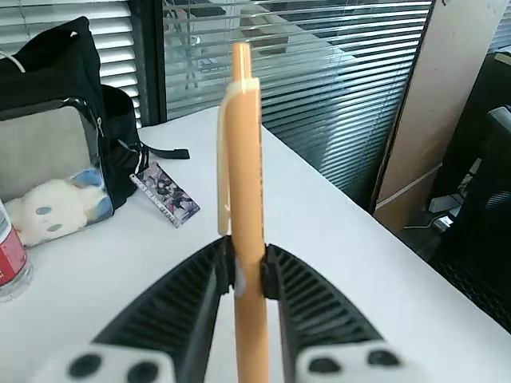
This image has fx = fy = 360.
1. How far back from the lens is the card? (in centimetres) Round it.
It's 52 cm away.
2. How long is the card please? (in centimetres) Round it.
close to 10 cm
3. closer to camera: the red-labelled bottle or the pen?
Looks like the pen.
